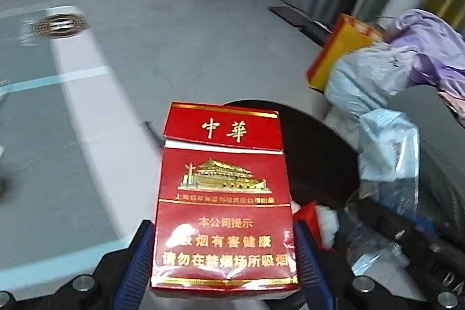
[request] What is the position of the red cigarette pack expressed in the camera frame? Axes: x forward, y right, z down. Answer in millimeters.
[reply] (118, 1, 17)
